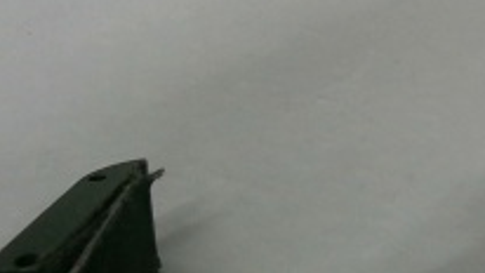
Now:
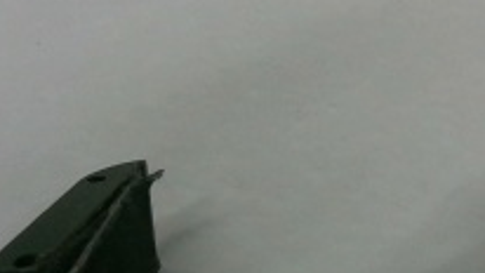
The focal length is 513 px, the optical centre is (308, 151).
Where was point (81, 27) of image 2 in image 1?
[72, 18]
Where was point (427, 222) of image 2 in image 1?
[415, 214]
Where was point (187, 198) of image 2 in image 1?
[175, 189]
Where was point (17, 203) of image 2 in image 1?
[6, 193]
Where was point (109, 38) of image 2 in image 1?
[100, 30]
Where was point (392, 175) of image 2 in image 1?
[380, 167]
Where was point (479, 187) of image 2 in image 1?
[467, 179]
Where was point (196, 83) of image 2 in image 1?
[186, 75]
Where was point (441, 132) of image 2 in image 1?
[430, 125]
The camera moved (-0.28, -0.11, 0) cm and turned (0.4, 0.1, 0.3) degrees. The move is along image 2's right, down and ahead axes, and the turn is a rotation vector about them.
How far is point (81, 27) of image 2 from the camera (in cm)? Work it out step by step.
In image 1: (72, 18)
Lens distortion: small
Without the rotation = (72, 18) rotated by (-0.4, -0.1, -0.3) degrees = (71, 23)
Parallax in x = 71 - 81 = -10 px
Pixels from centre = 71 - 308 = -237 px
Depth = (focal length × move right - pixels from centre × move ahead) / parallax = (513 × (-0.28) - (-237) × 0) / (-10) = (-143.64 - 0) / (-10) = -143.64 / (-10) = 14.4 cm
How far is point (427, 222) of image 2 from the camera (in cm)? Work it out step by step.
In image 1: (415, 214)
Lens distortion: small
Without the rotation = (415, 214) rotated by (-0.4, -0.1, -0.3) degrees = (414, 217)
Parallax in x = 414 - 427 = -13 px
Pixels from centre = 414 - 308 = 106 px
Depth = (focal length × move right - pixels from centre × move ahead) / parallax = (513 × (-0.28) - 106 × 0) / (-13) = (-143.64 - 0) / (-13) = -143.64 / (-13) = 11.0 cm
